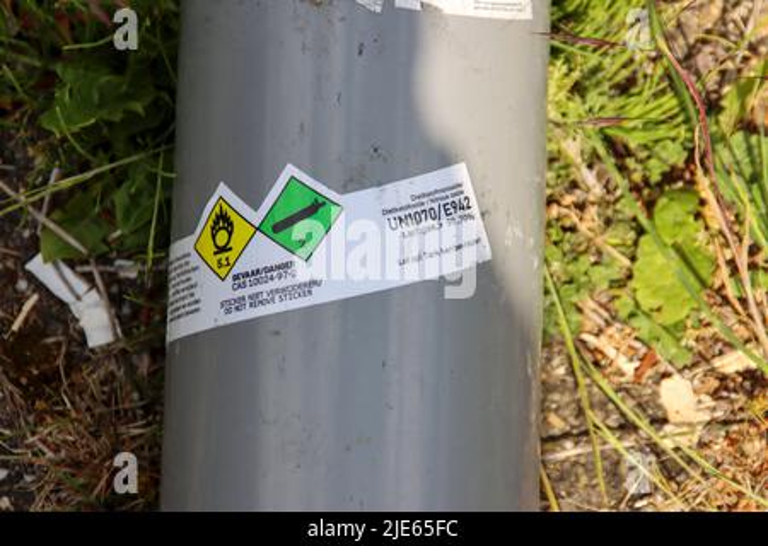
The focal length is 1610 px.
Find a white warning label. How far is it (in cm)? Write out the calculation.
Location: (321, 246)
Endpoints: (171, 280), (478, 212)
Apparent span = √((478 - 171)² + (280 - 212)²) = 314 px
Real span ≈ 10.5 cm
Distance = focal length × real span / apparent span = 1610 × 10.5 / 314 = 53.8 cm
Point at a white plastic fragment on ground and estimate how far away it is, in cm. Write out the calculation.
Location: (75, 299)
Endpoints: (36, 256), (113, 340)
Apparent span = √((113 - 36)² + (340 - 256)²) = 114 px
Real span ≈ 4.7 cm
Distance = focal length × real span / apparent span = 1610 × 4.7 / 114 = 66.4 cm
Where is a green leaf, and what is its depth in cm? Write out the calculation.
Location: (656, 265)
Endpoints: (659, 323), (685, 190)
Apparent span = √((685 - 659)² + (323 - 190)²) = 136 px
Real span ≈ 5.6 cm
Distance = focal length × real span / apparent span = 1610 × 5.6 / 136 = 66.3 cm
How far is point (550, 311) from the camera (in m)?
0.665
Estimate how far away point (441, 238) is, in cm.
54.0
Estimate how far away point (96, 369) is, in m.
0.657
